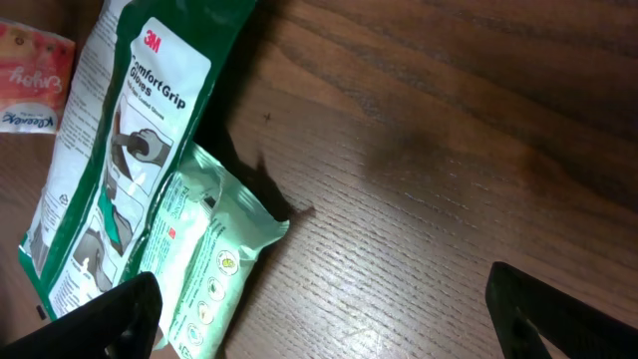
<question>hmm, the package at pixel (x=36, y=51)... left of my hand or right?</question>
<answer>Left.</answer>
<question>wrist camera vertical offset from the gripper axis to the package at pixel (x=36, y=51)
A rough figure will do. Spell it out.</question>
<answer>Six centimetres up.</answer>
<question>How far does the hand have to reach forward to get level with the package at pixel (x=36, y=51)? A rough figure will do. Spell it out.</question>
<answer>Sixteen centimetres.</answer>
